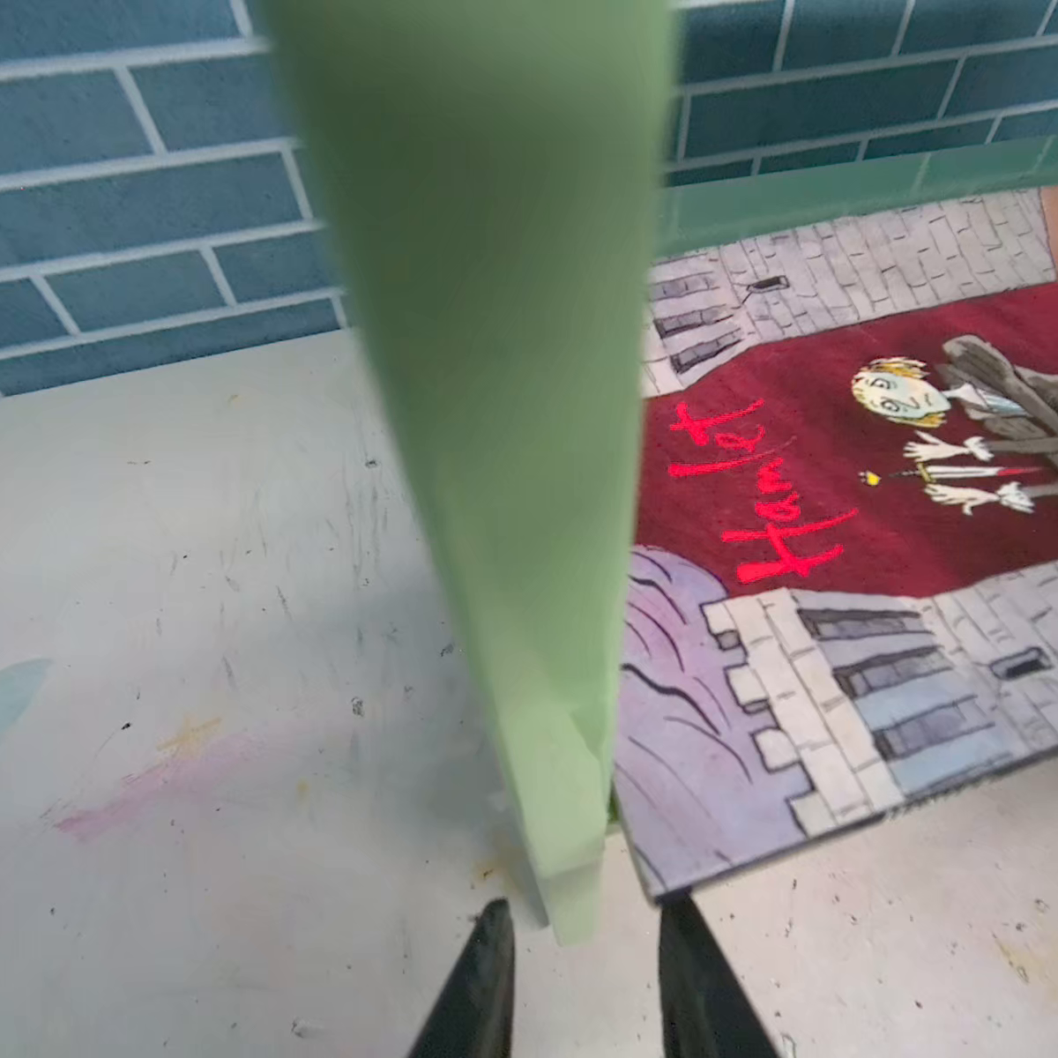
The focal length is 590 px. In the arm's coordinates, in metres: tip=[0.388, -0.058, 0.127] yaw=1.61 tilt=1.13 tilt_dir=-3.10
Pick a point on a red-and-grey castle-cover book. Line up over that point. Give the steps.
Red-and-grey castle-cover book: pixel (1026, 497)
Where the gripper would land: (577, 999)
Offset right in the picture: about 0.093 m
Offset up in the picture: about 0.069 m
Picture right, in the arm's axes = (cos(yaw), sin(yaw)) = (cos(1.61), sin(1.61)) = (-0.039, 0.999)
Picture up, in the arm's axes = (-sin(yaw), cos(yaw)) = (-0.999, -0.039)
Move = offset right * picture right + offset up * picture up = 0.093 * (-0.039, 0.999) + 0.069 * (-0.999, -0.039) = (-0.073, 0.090) m
Goal = tip + move = (0.388, -0.058) + (-0.073, 0.090) = (0.315, 0.032) m
Distance to move = sqrt((-0.073)^2 + 0.090^2) = 0.116 m
Already lined up (within 0.02 m)? 0.116 >= 0.02, so no
